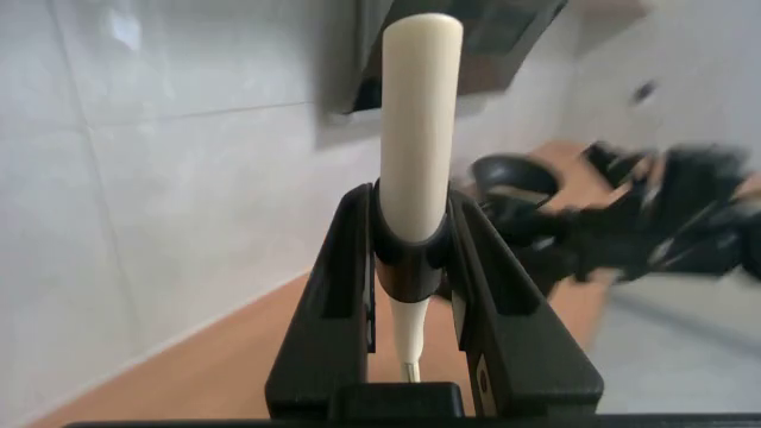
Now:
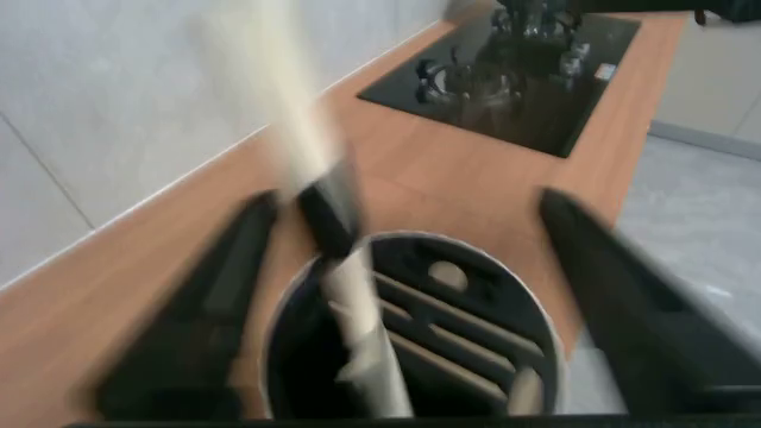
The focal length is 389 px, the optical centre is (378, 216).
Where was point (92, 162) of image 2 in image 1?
[158, 300]
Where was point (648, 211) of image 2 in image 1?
[625, 377]
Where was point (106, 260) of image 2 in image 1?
[149, 383]
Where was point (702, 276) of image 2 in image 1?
out of view
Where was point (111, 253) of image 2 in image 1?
[154, 377]
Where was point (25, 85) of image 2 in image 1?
[138, 246]
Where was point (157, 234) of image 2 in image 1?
[193, 364]
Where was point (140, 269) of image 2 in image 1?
[177, 393]
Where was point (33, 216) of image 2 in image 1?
[106, 340]
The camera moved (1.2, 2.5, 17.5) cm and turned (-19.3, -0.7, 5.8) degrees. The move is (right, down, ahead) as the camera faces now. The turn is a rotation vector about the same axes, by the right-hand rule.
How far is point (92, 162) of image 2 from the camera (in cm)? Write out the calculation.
Match in image 1: (158, 300)
Lens distortion: small
Without the rotation = (158, 300) rotated by (19.3, 0.7, -5.8) degrees = (172, 188)
Parallax in x = 172 - 92 = 80 px
Pixels from centre = 172 - 378 = -206 px
Depth = (focal length × move right - pixels from centre × move ahead) / parallax = (389 × 1.2 - (-206) × 17.5) / 80 = (466.8 - (-3605)) / 80 = 4071.8 / 80 = 50.9 cm
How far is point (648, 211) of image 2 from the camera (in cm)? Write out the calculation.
Match in image 1: (625, 377)
Lens distortion: small
Without the rotation = (625, 377) rotated by (19.3, 0.7, -5.8) degrees = (623, 215)
Parallax in x = 623 - 648 = -25 px
Pixels from centre = 623 - 378 = 245 px
Depth = (focal length × move right - pixels from centre × move ahead) / parallax = (389 × 1.2 - 245 × 17.5) / (-25) = (466.8 - 4287.5) / (-25) = -3820.7 / (-25) = 152.8 cm
